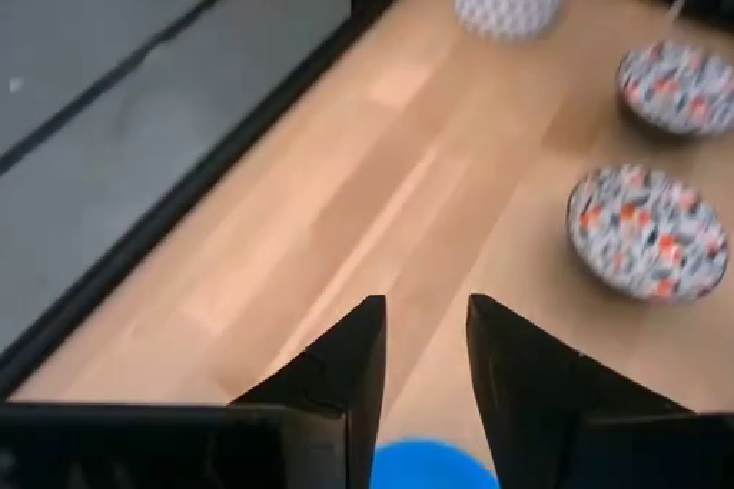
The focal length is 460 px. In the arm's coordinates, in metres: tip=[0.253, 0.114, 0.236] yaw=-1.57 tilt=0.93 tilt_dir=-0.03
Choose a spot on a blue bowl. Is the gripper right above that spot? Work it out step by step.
Blue bowl: pixel (429, 468)
Going straight down, the gripper lands at: (389, 458)
Gap right in the picture ≈ 0.027 m
Gap up in the picture ≈ -0.005 m
Picture right, in the arm's axes = (cos(yaw), sin(yaw)) = (cos(-1.57), sin(-1.57)) = (0.001, -1.000)
Picture up, in the arm's axes = (-sin(yaw), cos(yaw)) = (1.000, 0.001)
Move = gap right × picture right + gap up × picture up = 0.027 × (0.001, -1.000) + (-0.005) × (1.000, 0.001) = (-0.005, -0.027) m
Goal = tip + move = (0.253, 0.114) + (-0.005, -0.027) = (0.248, 0.087) m
Length of the move = √((-0.005)² + (-0.027)²) = 0.027 m
Lined up (within 0.02 m)? 0.027 ≥ 0.02, so no
